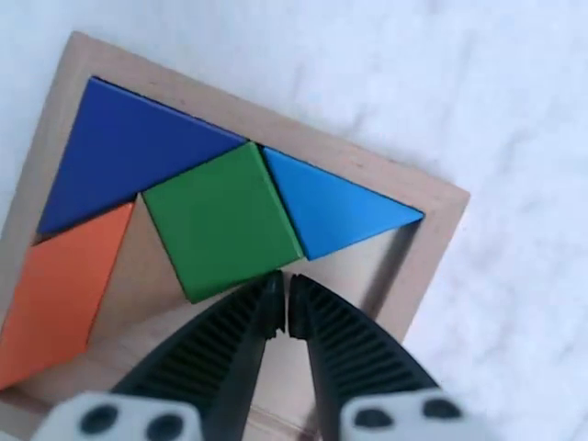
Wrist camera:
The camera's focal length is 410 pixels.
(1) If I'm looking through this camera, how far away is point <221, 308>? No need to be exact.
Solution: ~11 centimetres
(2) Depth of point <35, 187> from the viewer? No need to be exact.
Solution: ~12 centimetres
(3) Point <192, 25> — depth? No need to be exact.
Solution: ~12 centimetres
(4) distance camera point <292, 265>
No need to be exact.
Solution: ~12 centimetres
